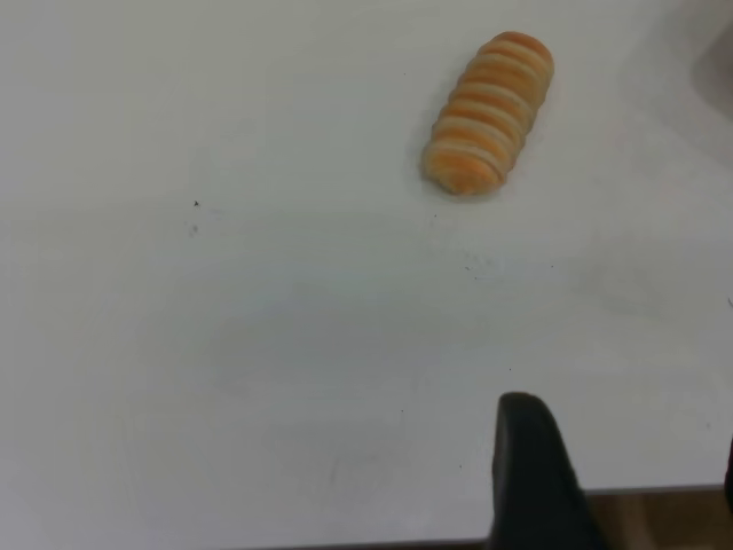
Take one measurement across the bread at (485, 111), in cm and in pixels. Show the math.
Physical size ≈ 6.2 cm
Edges: (450, 95), (527, 131)
Size in the image = √((527 − 450)² + (131 − 95)²) = 85 px
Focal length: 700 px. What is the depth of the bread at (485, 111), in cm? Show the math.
Distance from the camera = focal length × physical size ÷ size in the image = 700 × 6.2 ÷ 85 = 51.1 cm
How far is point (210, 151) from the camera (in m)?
0.52
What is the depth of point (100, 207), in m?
0.49
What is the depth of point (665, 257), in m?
0.50
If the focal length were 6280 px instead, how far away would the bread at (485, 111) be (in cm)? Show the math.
Distance from the camera = focal length × physical size ÷ size in the image = 6280 × 6.2 ÷ 85 = 458.1 cm
